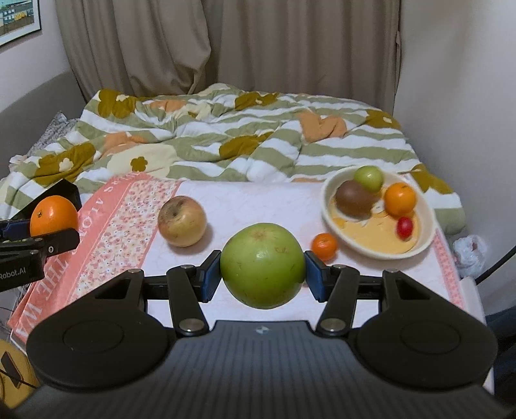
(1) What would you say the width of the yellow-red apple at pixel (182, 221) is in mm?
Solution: 68 mm
